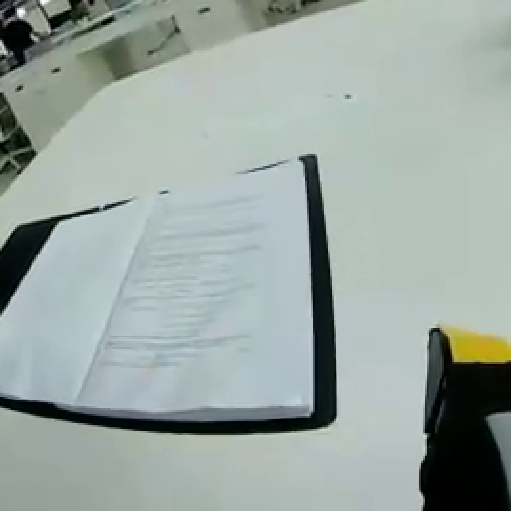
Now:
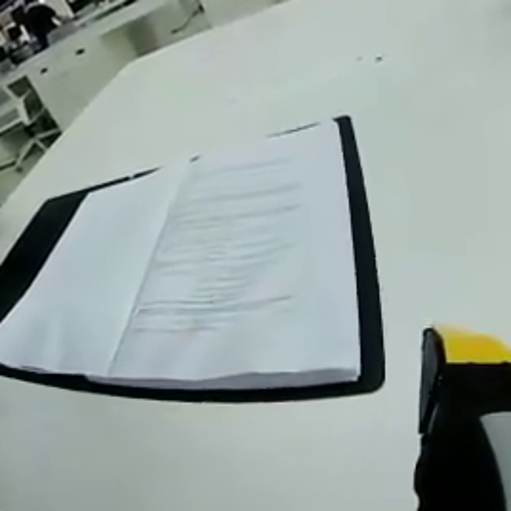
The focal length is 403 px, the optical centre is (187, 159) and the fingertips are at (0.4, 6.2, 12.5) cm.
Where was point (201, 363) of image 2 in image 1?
[163, 396]
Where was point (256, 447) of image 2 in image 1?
[215, 475]
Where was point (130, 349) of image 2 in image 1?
[97, 381]
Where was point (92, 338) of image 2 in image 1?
[61, 369]
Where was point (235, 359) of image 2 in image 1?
[195, 394]
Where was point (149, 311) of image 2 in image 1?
[116, 345]
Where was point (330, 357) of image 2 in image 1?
[284, 395]
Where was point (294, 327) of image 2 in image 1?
[251, 365]
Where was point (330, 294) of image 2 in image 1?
[287, 334]
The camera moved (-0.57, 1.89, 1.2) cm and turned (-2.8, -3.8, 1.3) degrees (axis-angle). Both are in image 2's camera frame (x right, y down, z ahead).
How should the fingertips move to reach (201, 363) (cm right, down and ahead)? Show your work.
In image 1: (163, 396)
Lens distortion: too large to triangulate
Depth: about 25.4 cm
Right of the camera: about 0.9 cm
Down from the camera: about 14.1 cm
From the fingertips = (right, down, depth) - fingertips = (0.9, 14.1, 25.4) - (0.4, 6.2, 12.5) = (0.5, 7.9, 12.9) cm
Between the fingers? no
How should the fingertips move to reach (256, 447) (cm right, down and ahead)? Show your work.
In image 1: (215, 475)
Lens distortion: too large to triangulate
Depth: about 19.4 cm
Right of the camera: about 4.1 cm
Down from the camera: about 17.2 cm
From the fingertips = (right, down, depth) - fingertips = (4.1, 17.2, 19.4) - (0.4, 6.2, 12.5) = (3.7, 11.0, 6.9) cm
Between the fingers? no
